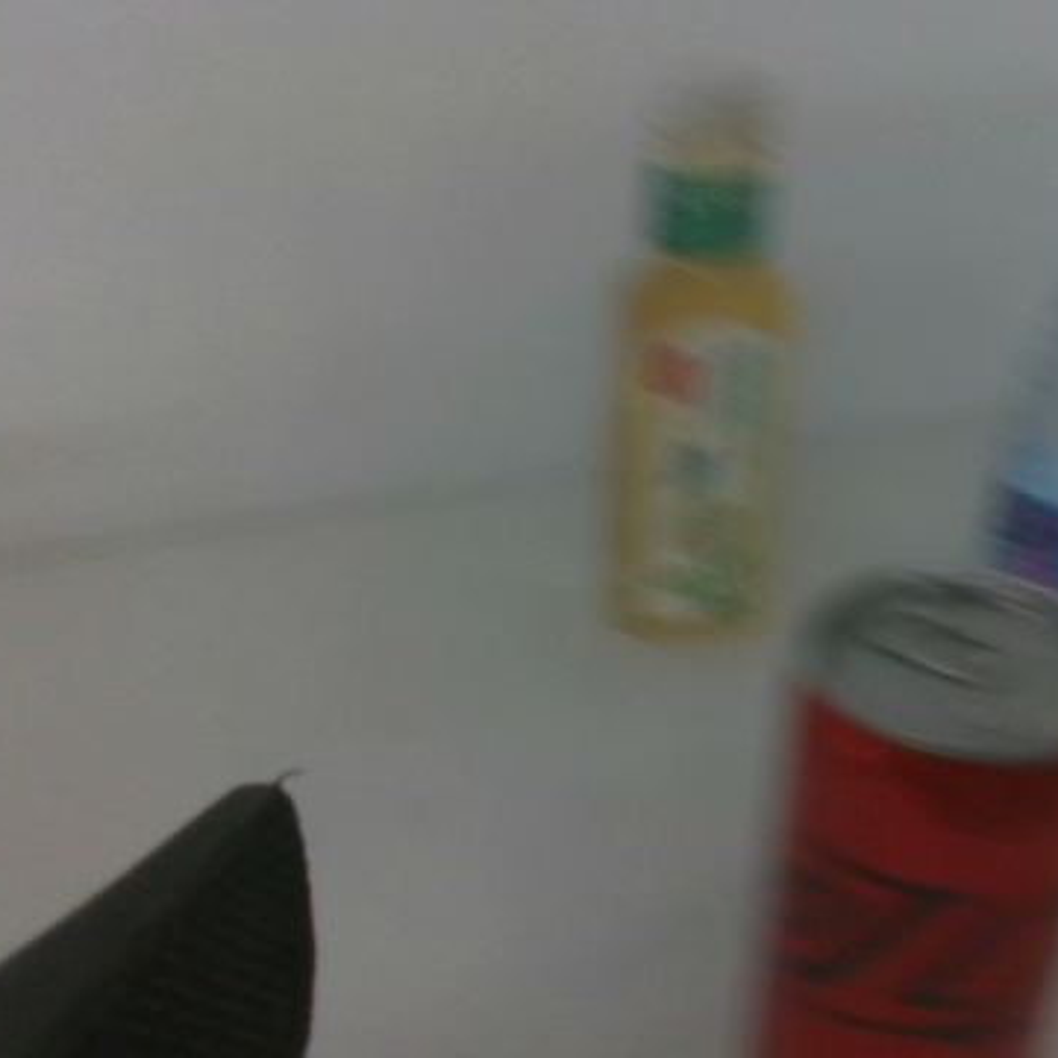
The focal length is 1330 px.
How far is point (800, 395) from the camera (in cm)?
66.4
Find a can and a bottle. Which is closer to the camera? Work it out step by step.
Can: pixel (965, 703), depth ≈ 20.1 cm
Bottle: pixel (703, 357), depth ≈ 44.4 cm
Depths: 20.1 < 44.4
Closer: can
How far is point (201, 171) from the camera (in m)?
0.510
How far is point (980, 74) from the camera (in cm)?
61.9
